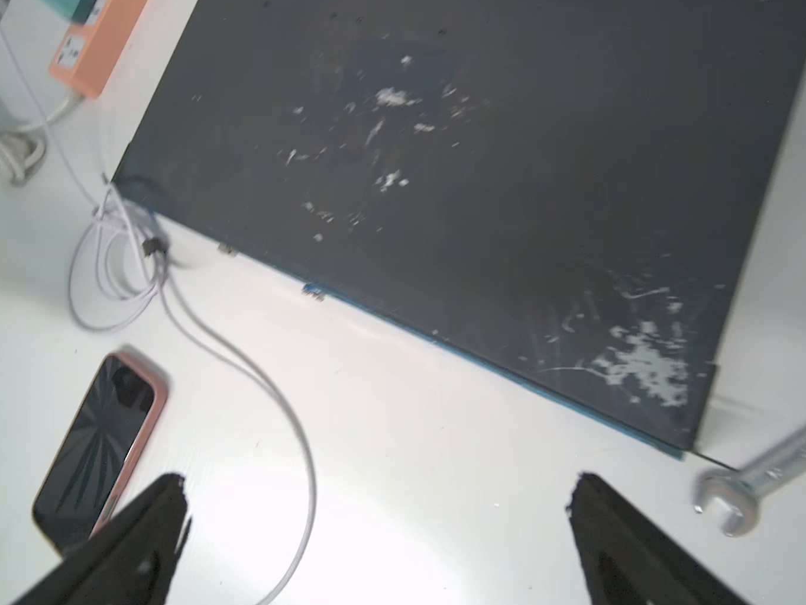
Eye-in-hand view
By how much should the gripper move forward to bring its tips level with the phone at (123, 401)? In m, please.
0.189 m.
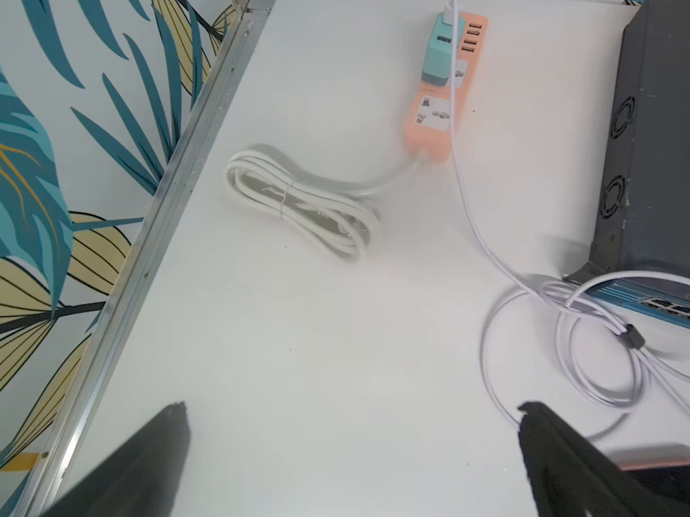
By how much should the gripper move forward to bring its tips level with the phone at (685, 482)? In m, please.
0.074 m.
